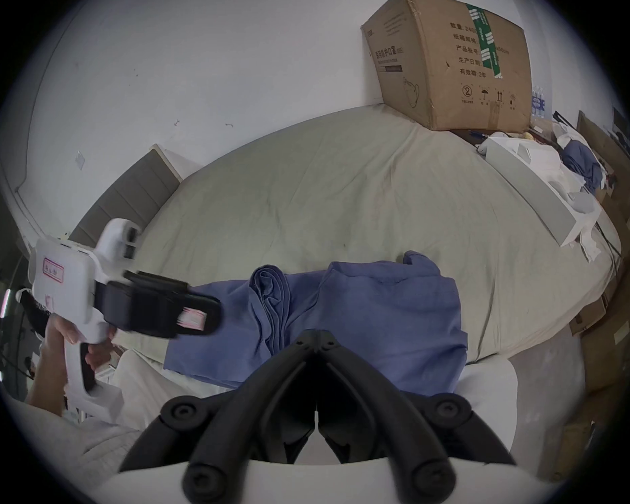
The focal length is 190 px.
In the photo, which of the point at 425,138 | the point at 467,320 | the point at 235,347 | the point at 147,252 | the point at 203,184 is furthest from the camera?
the point at 203,184

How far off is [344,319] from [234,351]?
140mm

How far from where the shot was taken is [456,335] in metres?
0.123

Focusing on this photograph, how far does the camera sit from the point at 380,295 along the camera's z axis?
0.172 m

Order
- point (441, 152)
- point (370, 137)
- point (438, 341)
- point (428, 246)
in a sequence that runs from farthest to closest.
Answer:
point (370, 137)
point (441, 152)
point (428, 246)
point (438, 341)

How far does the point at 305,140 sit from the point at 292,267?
0.589 meters

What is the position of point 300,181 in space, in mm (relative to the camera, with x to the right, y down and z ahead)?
(-34, -172, 446)

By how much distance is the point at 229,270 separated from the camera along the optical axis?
12.84 inches

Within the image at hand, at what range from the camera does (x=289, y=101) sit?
2.838 feet

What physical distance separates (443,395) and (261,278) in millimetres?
227

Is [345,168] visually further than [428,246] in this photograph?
Yes

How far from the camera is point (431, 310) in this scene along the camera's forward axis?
5.68 inches

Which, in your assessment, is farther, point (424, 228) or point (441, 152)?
point (441, 152)

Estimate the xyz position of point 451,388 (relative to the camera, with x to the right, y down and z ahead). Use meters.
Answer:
(0.111, 0.111, 0.103)

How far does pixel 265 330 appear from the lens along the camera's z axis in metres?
0.204

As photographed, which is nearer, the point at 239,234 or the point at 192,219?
the point at 239,234

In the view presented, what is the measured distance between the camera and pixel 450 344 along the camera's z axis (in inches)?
4.73

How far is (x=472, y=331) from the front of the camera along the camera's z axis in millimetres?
150

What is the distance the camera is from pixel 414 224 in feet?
0.860

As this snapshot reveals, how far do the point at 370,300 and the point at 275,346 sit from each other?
0.115 m

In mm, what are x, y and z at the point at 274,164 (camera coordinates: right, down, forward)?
(-131, -288, 580)

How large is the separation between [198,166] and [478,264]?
5.118 feet

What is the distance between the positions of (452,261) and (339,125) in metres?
0.715
